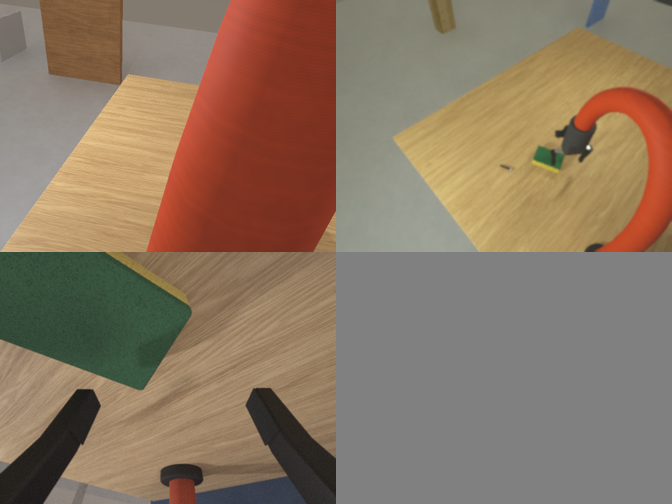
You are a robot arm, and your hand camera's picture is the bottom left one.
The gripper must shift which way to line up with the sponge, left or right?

left

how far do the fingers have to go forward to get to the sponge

19 mm

